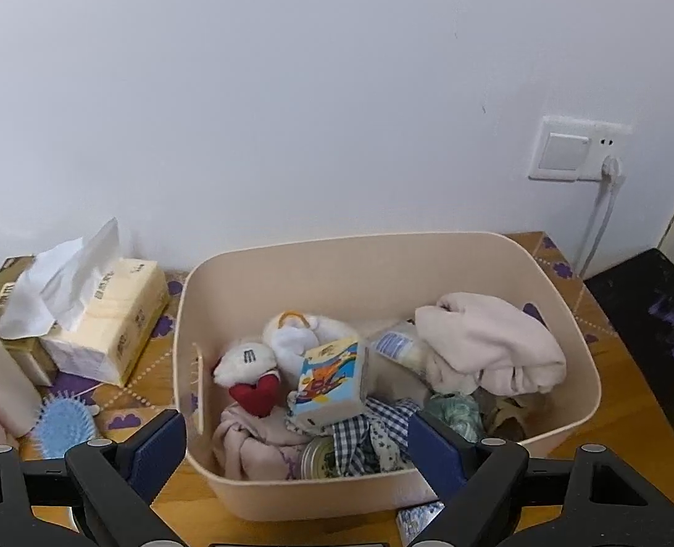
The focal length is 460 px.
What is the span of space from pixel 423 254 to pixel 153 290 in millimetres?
277

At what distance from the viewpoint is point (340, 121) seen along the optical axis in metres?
0.485

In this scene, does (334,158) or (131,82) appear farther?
(334,158)

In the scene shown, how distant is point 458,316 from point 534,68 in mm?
322

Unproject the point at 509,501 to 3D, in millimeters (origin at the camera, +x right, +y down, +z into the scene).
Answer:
(35, 44, 79)

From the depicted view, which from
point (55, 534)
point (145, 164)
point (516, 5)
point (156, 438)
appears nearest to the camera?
point (55, 534)

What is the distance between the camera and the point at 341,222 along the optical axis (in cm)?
57.8

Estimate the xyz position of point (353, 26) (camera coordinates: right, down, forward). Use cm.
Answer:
(2.1, -24.6, 41.5)

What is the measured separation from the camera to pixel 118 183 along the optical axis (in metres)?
0.488

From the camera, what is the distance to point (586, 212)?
618 millimetres

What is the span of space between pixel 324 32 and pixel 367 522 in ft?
1.482

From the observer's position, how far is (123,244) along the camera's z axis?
51.9cm

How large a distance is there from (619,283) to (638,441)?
355 millimetres

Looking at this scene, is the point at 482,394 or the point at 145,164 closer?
the point at 482,394

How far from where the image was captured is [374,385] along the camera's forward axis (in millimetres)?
411

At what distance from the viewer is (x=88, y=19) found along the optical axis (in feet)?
1.168

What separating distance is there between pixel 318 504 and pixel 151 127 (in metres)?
0.401

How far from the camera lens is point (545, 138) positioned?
0.526m

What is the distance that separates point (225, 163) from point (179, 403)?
299 millimetres

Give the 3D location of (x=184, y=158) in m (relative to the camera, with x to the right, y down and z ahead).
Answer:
(-0.166, -0.130, 0.485)

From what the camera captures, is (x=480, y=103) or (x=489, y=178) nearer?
(x=480, y=103)

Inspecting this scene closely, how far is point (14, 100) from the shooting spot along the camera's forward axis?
38.9 cm

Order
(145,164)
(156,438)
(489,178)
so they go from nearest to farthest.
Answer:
(156,438), (145,164), (489,178)
